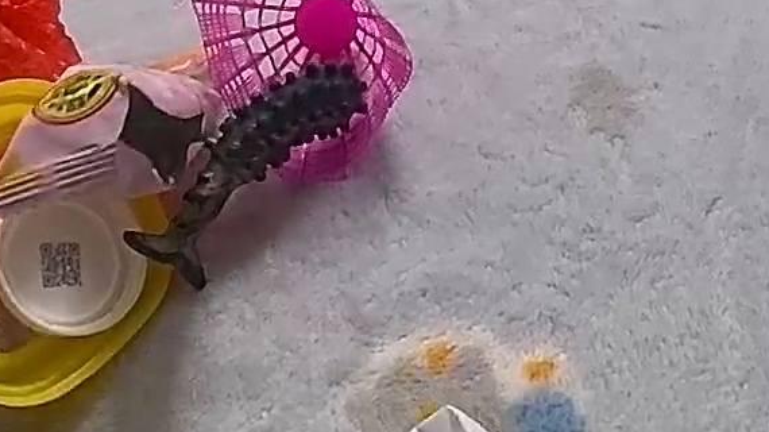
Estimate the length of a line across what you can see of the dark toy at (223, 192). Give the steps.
Physical size ≈ 6.7 cm
Endpoints: (161, 262), (340, 64)
Apparent size = √((340 - 161)² + (262 - 64)²) = 267 px
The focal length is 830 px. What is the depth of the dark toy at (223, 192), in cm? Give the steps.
Distance = focal length · physical size / apparent size = 830 · 6.7 / 267 = 20.8 cm
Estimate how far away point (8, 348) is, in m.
0.195
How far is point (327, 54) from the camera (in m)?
0.196
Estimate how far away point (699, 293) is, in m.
0.169
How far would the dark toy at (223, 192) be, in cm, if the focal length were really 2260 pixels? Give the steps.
Distance = focal length · physical size / apparent size = 2260 · 6.7 / 267 = 56.7 cm
